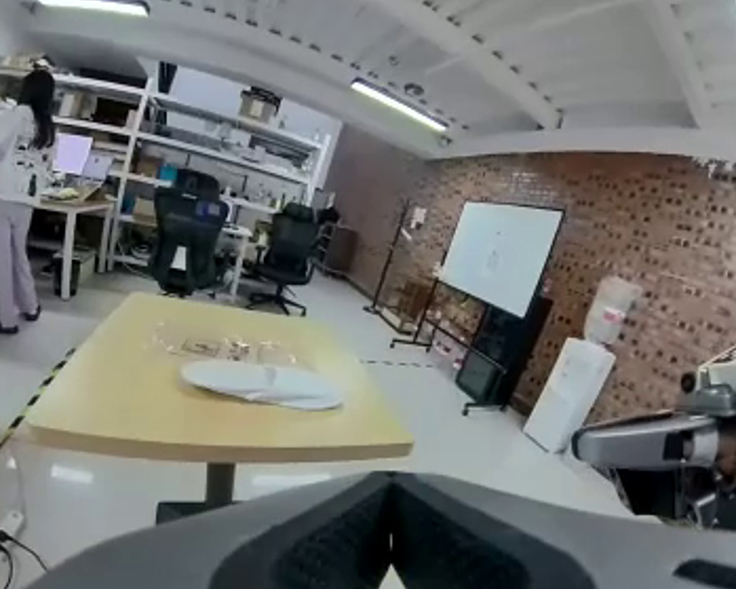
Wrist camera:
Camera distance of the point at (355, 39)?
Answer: 2.741 m
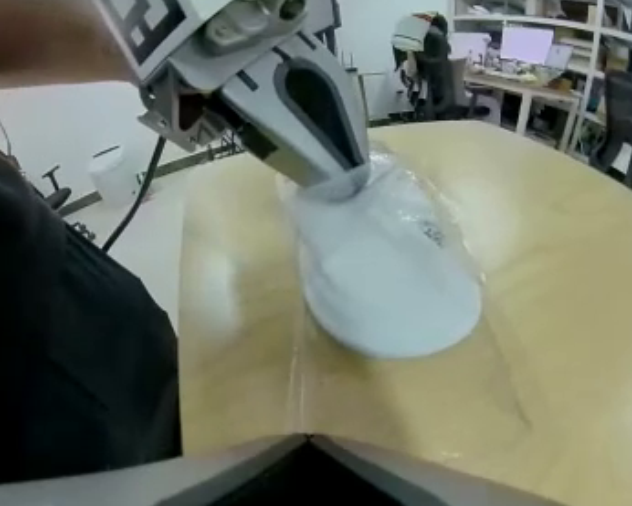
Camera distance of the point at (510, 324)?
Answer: 0.135 m
